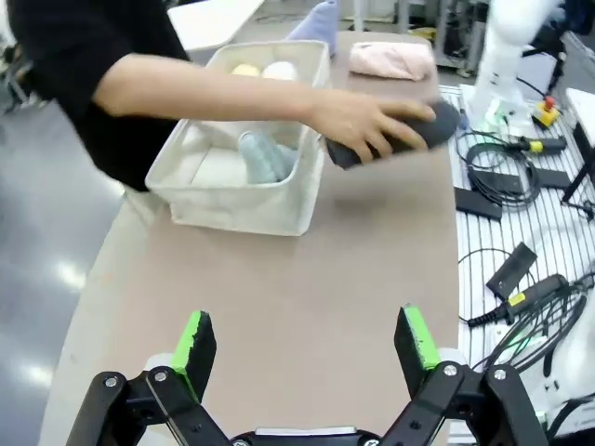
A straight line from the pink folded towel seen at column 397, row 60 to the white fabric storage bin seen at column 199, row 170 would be 56.7 cm long.
